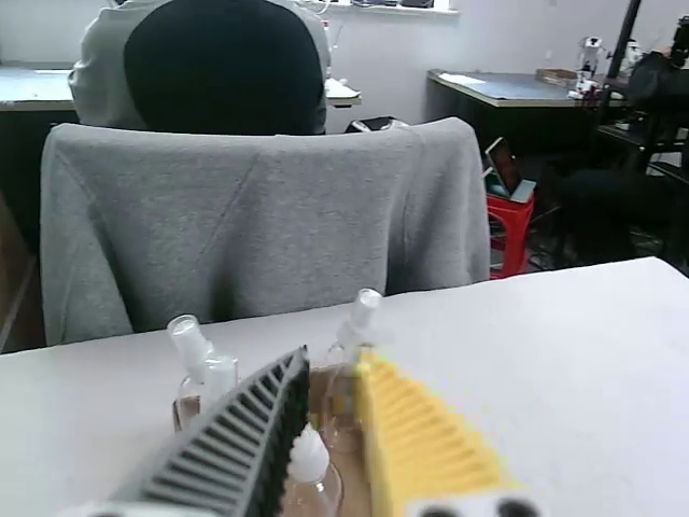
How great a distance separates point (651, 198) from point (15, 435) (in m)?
1.718

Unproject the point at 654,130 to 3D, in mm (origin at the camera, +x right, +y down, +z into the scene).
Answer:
(978, -411, 1544)

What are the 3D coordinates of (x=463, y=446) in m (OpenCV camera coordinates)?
(0.022, 0.034, 0.091)

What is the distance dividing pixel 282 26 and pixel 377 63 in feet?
6.055

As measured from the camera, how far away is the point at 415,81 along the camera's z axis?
102.63 inches

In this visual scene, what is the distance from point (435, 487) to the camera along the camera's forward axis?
3.20 inches

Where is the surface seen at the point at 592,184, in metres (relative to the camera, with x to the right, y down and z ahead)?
(0.857, -0.263, 1.692)

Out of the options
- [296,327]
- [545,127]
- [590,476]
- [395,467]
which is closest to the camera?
[395,467]

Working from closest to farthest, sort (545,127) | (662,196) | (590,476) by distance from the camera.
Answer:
(590,476)
(662,196)
(545,127)

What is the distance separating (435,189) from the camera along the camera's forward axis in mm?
648

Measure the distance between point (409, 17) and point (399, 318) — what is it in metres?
2.266

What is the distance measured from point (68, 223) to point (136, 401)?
7.73 inches

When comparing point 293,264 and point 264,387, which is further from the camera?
point 293,264

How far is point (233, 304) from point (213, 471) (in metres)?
0.542

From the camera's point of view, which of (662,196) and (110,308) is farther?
(662,196)

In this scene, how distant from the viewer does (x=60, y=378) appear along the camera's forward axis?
499mm

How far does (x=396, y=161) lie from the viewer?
0.585 m

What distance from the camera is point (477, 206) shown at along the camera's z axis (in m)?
0.693

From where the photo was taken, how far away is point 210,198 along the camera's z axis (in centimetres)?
53.5

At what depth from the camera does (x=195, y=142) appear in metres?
0.506

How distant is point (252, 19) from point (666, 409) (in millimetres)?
767

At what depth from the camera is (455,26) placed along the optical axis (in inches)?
98.90

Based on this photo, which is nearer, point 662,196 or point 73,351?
point 73,351
